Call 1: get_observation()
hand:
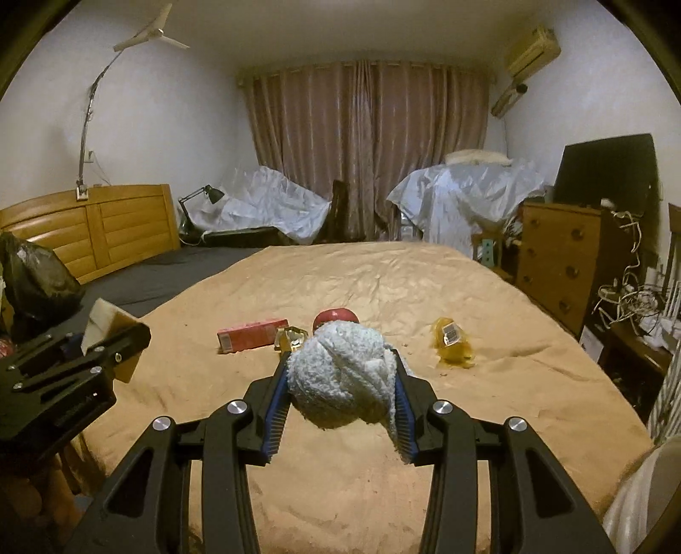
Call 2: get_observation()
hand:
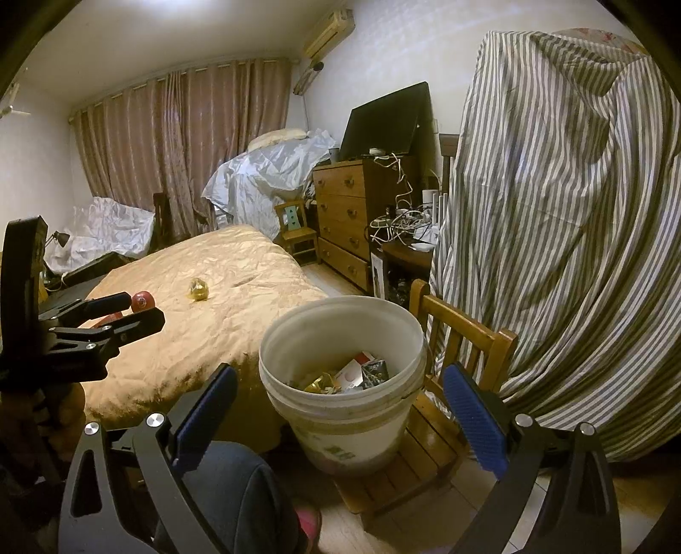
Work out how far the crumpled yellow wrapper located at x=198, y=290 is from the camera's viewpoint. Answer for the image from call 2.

about 0.66 meters

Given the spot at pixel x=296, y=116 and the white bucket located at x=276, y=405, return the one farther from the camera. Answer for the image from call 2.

the spot at pixel x=296, y=116

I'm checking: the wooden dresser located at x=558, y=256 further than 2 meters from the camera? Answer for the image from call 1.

no

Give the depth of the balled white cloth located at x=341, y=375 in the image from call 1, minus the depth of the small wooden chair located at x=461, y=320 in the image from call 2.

-0.29 meters

